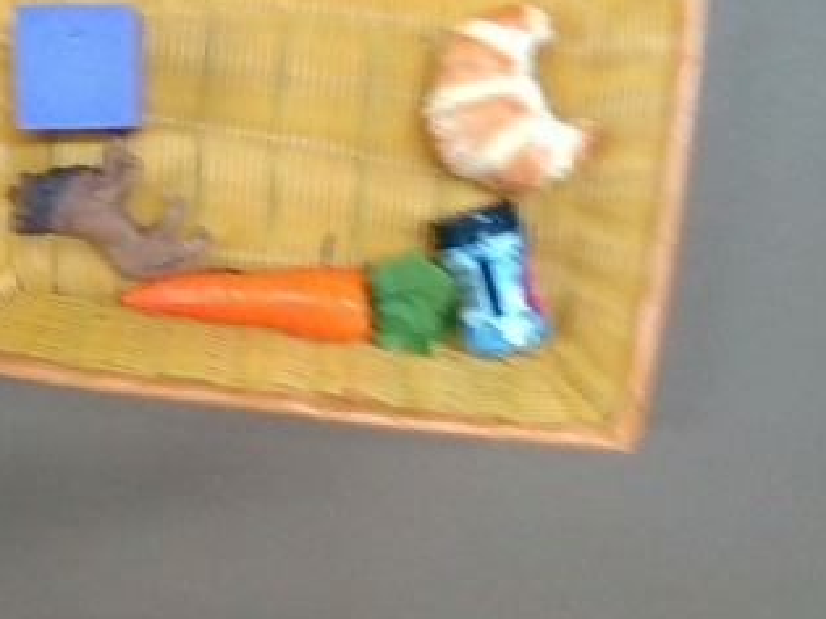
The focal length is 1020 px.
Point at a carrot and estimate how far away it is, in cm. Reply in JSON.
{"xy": [321, 302], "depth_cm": 56.3}
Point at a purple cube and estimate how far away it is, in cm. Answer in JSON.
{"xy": [74, 51], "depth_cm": 51.4}
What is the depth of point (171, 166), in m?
0.582
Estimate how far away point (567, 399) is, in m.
0.561
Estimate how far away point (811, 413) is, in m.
0.587
